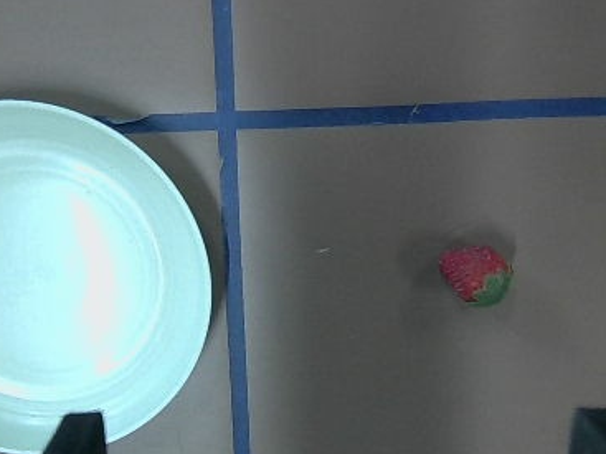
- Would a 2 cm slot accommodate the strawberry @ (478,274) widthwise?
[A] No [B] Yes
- A
